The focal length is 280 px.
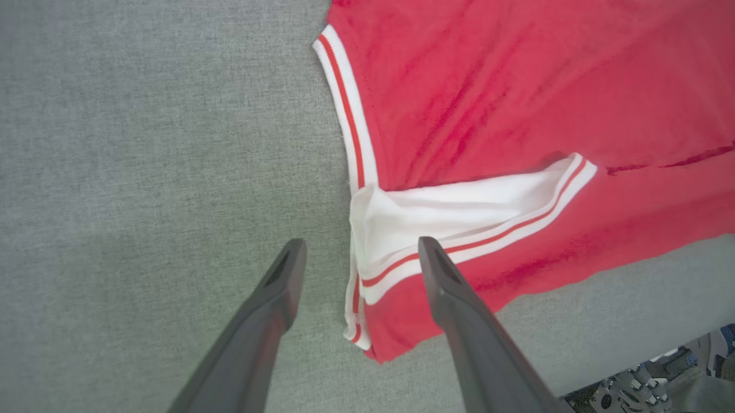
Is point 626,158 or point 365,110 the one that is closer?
point 365,110

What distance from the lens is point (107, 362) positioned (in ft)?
0.471

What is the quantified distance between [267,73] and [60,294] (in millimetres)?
166

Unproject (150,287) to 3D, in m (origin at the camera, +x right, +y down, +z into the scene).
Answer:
(-0.116, 0.047, 0.148)

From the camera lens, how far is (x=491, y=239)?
0.601 feet

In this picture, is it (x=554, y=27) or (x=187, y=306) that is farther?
(x=554, y=27)

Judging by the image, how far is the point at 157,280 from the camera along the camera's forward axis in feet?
0.490

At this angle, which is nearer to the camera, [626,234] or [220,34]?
[220,34]

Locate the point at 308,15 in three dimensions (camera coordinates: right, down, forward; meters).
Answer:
(-0.037, -0.120, 0.181)

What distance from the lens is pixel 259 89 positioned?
0.553ft

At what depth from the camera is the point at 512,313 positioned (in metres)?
0.191

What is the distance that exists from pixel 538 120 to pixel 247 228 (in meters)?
0.205

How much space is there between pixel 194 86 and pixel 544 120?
229mm

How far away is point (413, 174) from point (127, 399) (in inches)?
7.98

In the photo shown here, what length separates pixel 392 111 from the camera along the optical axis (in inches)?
6.83

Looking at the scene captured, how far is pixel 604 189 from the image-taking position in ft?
0.648

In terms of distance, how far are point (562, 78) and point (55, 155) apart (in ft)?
1.064

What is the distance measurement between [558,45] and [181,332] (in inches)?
12.11

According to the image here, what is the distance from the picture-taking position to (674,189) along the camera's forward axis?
20.8 centimetres

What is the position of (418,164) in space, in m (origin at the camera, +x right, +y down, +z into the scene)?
(0.033, -0.022, 0.176)

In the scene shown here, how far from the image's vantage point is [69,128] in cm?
15.0
